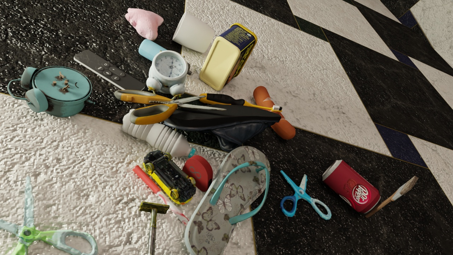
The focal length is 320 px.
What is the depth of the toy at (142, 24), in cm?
81.8
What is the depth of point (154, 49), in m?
0.736
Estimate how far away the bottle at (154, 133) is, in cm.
57.9
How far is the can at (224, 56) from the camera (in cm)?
78.9
